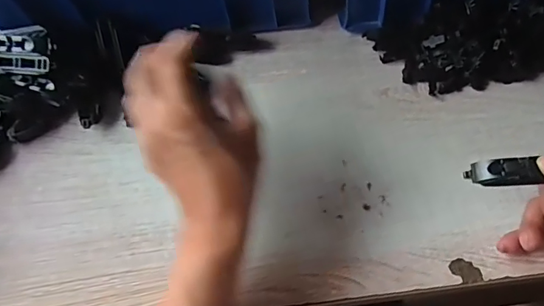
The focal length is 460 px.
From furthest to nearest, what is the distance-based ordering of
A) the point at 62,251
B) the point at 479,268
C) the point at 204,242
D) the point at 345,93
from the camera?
the point at 345,93 > the point at 62,251 > the point at 479,268 > the point at 204,242

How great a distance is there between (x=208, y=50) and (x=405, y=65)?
0.698 ft

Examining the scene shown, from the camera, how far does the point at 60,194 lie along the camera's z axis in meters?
0.45

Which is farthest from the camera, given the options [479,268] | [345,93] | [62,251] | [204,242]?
[345,93]

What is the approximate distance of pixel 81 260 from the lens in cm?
41.1

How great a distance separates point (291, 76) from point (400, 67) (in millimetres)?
115

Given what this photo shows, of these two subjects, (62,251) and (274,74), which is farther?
(274,74)

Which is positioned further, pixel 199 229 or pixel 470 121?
pixel 470 121

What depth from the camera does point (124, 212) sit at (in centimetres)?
42.9

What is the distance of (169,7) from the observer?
1.597 ft

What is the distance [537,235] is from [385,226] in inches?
4.79

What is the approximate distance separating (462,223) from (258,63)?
263 millimetres

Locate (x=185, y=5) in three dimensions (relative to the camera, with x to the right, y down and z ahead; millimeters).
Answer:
(-89, -154, 484)

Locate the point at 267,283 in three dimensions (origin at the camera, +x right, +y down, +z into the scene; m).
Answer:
(-0.002, 0.104, 0.371)

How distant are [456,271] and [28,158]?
41.1 centimetres

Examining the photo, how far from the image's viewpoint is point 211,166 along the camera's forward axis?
32.7 cm

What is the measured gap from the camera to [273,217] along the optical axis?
15.79 inches

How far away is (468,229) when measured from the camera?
1.236ft

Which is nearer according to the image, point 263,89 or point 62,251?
point 62,251

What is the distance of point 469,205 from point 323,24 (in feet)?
0.84

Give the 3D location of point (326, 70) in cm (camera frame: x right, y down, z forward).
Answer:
(5.8, -8.9, 48.0)

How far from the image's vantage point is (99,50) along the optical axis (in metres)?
0.48

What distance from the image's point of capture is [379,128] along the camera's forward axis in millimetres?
444
